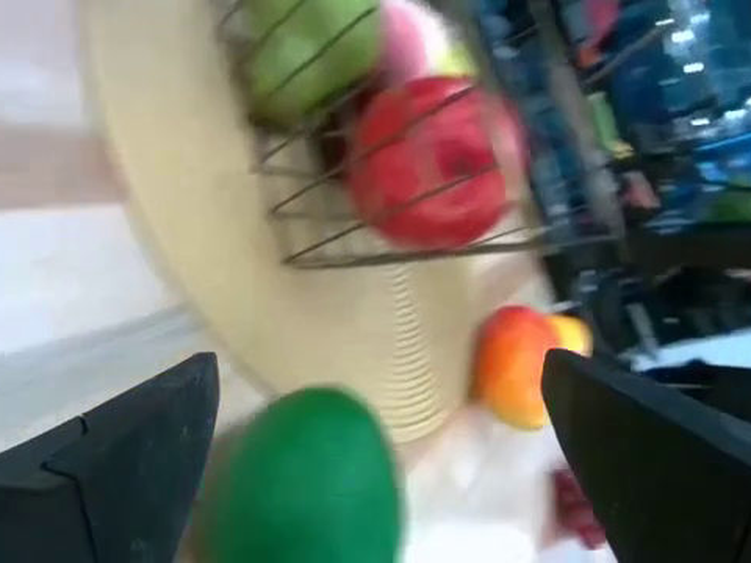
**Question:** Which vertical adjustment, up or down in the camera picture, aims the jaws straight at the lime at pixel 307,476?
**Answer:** Down from the camera's view.

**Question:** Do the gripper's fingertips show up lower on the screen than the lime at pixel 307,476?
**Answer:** No.

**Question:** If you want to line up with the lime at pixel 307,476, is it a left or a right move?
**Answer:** For the lime at pixel 307,476, it's left.

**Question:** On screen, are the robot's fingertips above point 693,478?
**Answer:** Yes.

